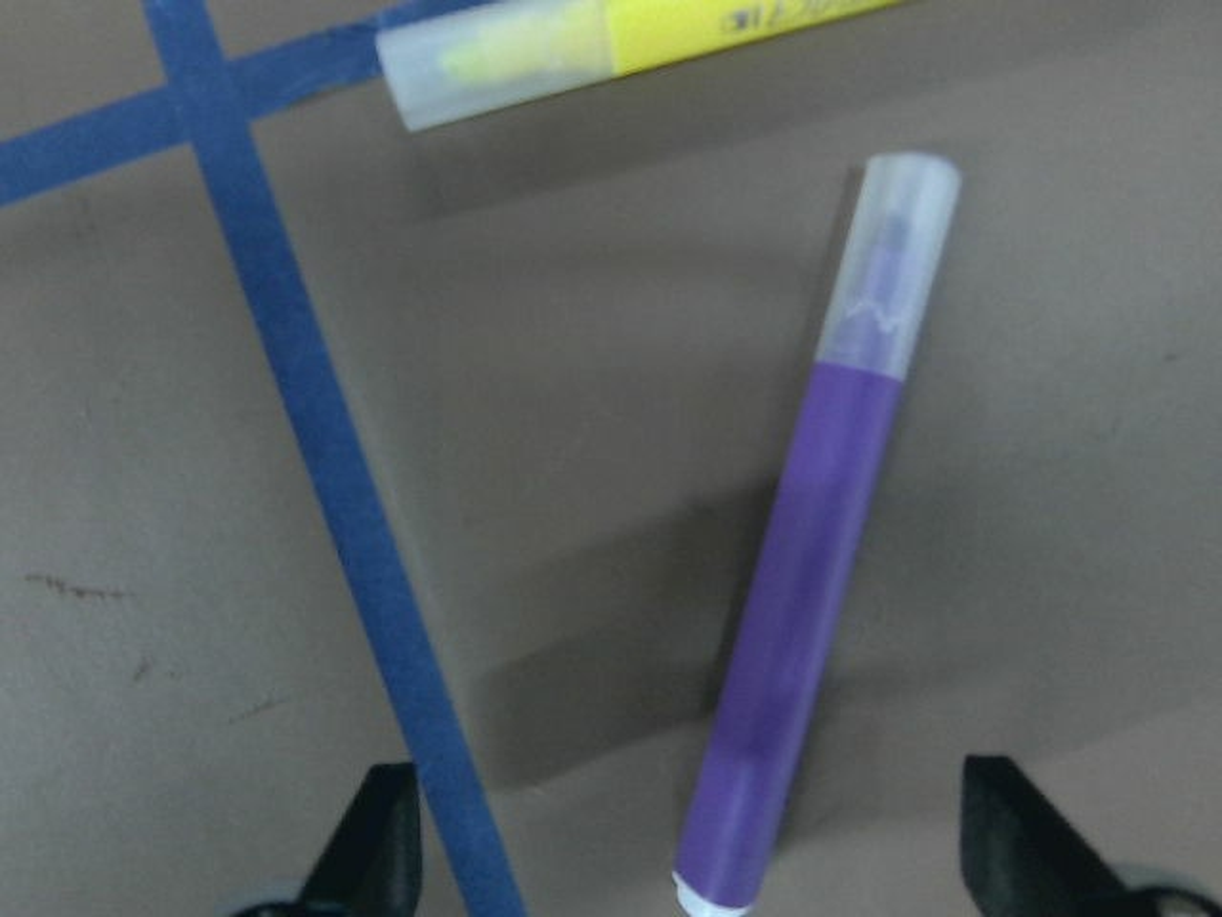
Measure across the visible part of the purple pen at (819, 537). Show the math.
True span ≈ 1.5 cm
Edges: (768, 523), (854, 547)
Span in the image = √((854 - 768)² + (547 - 523)²) = 89 px
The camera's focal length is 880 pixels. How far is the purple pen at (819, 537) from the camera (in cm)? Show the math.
Depth = focal length · true span / span in the image = 880 · 1.5 / 89 = 14.8 cm
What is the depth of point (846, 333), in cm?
15.1
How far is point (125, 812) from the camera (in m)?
0.15
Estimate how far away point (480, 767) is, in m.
0.16
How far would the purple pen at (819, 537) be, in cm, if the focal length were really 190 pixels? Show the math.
Depth = focal length · true span / span in the image = 190 · 1.5 / 89 = 3.2 cm
